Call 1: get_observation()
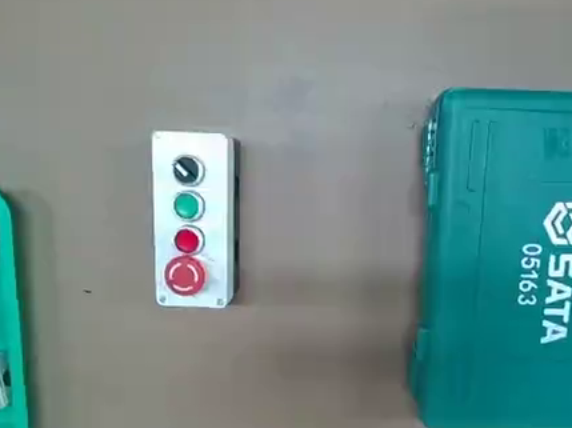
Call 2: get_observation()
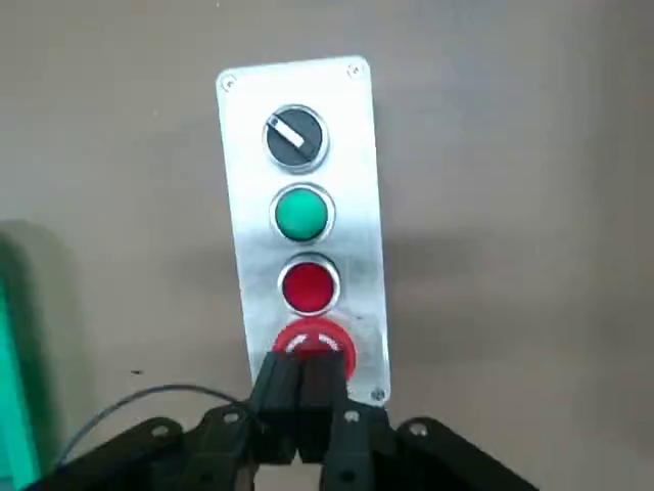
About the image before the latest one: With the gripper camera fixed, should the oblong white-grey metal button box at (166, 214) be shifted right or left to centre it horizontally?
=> Right.
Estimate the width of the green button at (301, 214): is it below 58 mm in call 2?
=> Yes.
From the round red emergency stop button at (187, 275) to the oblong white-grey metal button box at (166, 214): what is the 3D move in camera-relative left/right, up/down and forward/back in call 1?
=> 22 mm left; 59 mm up; 4 mm forward.
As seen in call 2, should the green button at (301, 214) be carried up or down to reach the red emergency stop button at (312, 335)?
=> Down.
